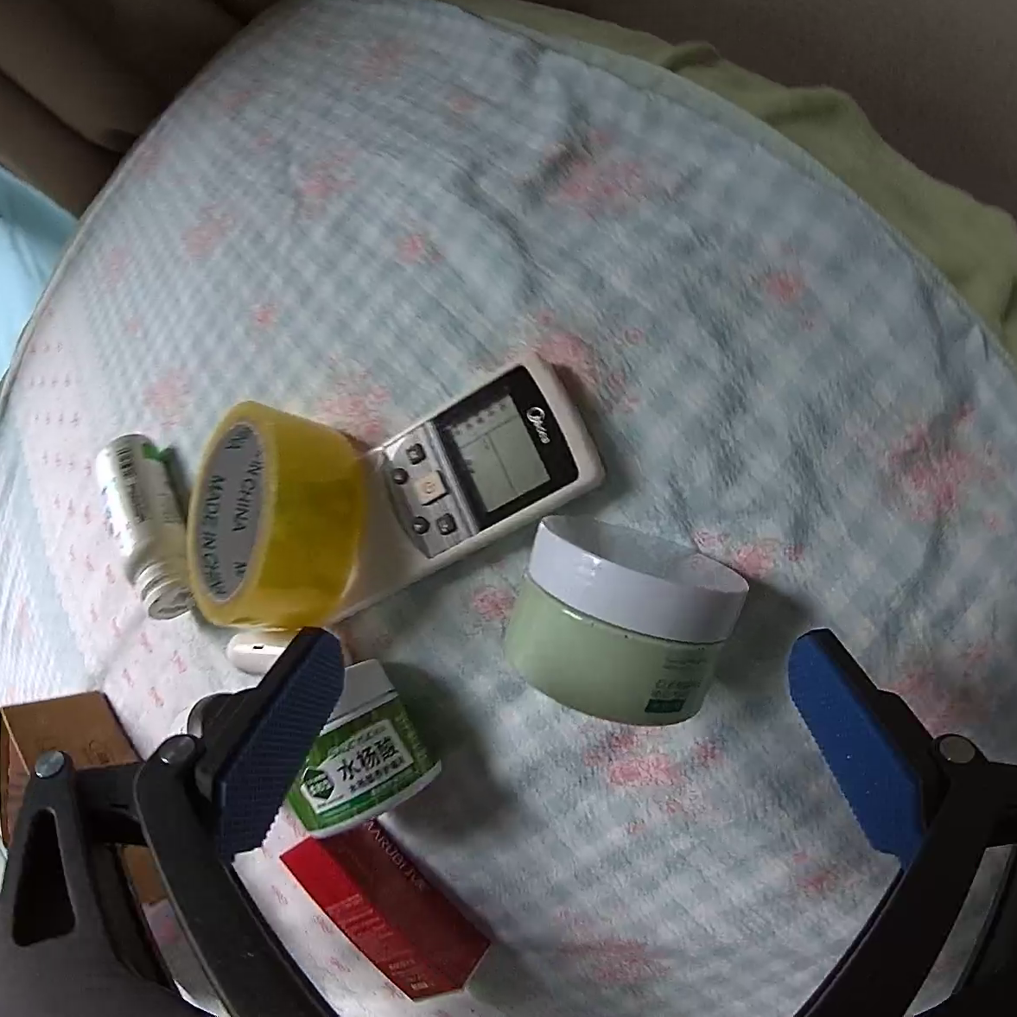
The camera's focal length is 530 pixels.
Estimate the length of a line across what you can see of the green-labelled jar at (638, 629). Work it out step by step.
True size: about 6.0 cm
Edge pixels: (519, 593), (717, 654)
Size in pixels = sqrt((717 - 519)^2 + (654 - 593)^2) = 207 px
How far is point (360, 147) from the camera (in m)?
0.250
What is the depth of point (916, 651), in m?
0.163
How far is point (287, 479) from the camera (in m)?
0.174
